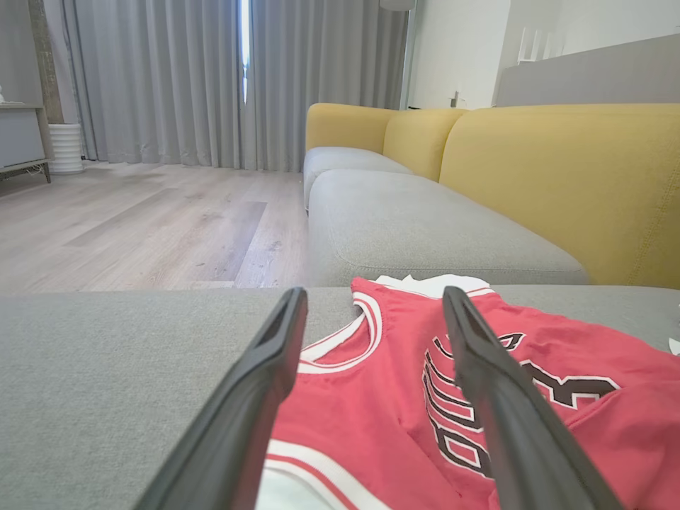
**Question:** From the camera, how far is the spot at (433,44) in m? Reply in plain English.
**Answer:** About 2.56 meters from the camera.

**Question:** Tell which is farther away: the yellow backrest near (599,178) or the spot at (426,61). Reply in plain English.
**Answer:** I think the spot at (426,61).

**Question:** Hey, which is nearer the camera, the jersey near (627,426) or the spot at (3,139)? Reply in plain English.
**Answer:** That would be the jersey near (627,426).

